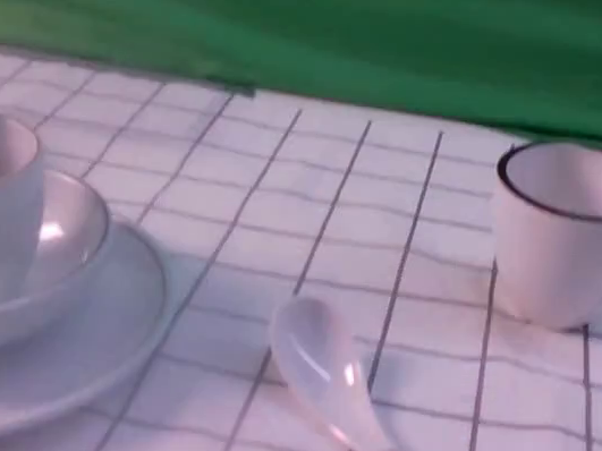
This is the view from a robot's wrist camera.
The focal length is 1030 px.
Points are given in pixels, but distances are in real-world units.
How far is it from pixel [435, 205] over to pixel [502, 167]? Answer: About 0.118 m.
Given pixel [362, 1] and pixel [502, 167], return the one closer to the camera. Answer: Pixel [502, 167] is closer.
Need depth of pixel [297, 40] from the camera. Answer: It's roughly 0.698 m from the lens.
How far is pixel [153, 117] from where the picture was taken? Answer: Around 0.666 m.
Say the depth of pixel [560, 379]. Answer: It's 0.468 m away.
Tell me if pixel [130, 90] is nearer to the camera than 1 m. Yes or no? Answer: Yes.
